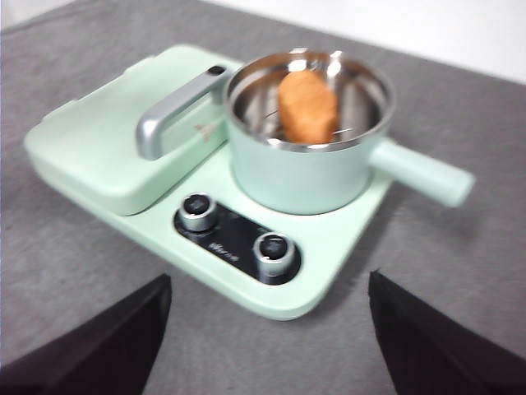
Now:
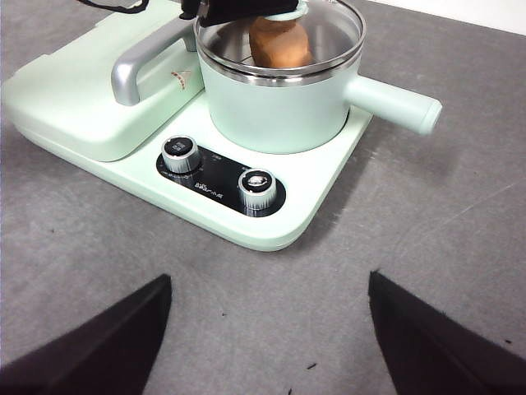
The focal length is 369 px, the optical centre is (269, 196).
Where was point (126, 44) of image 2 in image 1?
[152, 95]
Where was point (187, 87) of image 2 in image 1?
[210, 140]
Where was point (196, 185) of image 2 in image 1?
[211, 245]
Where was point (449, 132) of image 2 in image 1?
[477, 194]
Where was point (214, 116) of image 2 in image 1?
[234, 172]
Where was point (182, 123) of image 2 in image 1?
[202, 176]
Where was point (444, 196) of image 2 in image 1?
[471, 266]
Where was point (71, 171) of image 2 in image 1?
[87, 218]
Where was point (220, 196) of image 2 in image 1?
[235, 258]
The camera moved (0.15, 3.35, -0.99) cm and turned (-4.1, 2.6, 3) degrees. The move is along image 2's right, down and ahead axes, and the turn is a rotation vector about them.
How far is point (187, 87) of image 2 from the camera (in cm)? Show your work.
Same point in image 1: (210, 140)
Lens distortion: small
With the camera's turn undone = (210, 140) rotated by (4.1, -2.6, -3) degrees = (188, 116)
Shift in y = 116 - 87 = 29 px
Pixels from centre = 116 - 196 = -80 px
Depth = (focal length * move down - pixels from centre * move ahead) / shift = (369 * 3.35 - (-80) * (-0.99)) / 29 = (1236.15 - 79.2) / 29 = 1156.95 / 29 = 39.9 cm
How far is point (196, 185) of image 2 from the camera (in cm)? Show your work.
Same point in image 1: (211, 245)
Lens distortion: small
With the camera's turn undone = (211, 245) rotated by (4.1, -2.6, -3) degrees = (196, 222)
Shift in y = 222 - 185 = 37 px
Pixels from centre = 222 - 196 = 26 px
Depth = (focal length * move down - pixels from centre * move ahead) / shift = (369 * 3.35 - 26 * (-0.99)) / 37 = (1236.15 - (-25.74)) / 37 = 1261.89 / 37 = 34.1 cm
